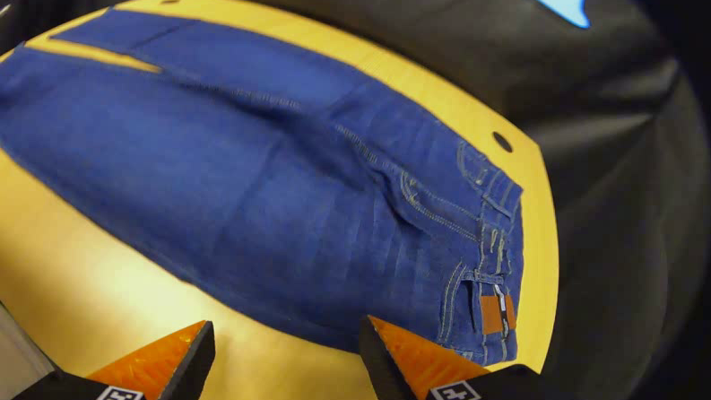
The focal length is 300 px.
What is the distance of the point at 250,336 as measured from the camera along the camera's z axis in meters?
0.17

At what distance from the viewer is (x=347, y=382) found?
17.7 cm

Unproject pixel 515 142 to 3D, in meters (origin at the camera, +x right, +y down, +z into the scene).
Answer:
(0.370, -0.144, 0.573)

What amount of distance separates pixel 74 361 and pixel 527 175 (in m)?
0.70

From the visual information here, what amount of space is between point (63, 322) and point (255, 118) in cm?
28.5

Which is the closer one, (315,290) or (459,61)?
(315,290)

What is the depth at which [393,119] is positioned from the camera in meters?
0.36

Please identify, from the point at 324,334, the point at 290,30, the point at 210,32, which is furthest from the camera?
the point at 290,30

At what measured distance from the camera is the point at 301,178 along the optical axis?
10.12 inches

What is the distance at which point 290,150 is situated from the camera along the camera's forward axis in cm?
27.1

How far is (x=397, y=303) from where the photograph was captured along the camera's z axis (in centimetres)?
22.3

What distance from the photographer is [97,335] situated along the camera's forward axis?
118 millimetres

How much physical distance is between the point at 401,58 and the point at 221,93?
1.516 ft

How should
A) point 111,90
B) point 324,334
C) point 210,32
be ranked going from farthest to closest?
point 210,32 > point 111,90 > point 324,334

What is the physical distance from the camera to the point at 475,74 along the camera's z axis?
574 mm

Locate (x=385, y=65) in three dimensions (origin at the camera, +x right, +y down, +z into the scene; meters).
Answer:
(0.077, -0.306, 0.529)

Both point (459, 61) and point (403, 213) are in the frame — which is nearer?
point (403, 213)

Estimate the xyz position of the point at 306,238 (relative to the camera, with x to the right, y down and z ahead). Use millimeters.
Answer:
(-39, 34, 226)

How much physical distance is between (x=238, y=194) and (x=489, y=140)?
0.47 meters

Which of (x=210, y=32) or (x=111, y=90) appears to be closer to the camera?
(x=111, y=90)

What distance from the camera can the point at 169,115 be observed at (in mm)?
242

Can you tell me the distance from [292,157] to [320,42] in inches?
14.95

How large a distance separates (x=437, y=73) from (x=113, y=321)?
0.74 meters
